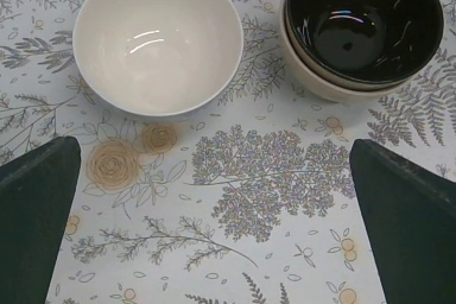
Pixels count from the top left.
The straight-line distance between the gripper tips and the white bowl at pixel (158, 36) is 9 inches.
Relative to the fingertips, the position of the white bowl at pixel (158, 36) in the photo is higher.
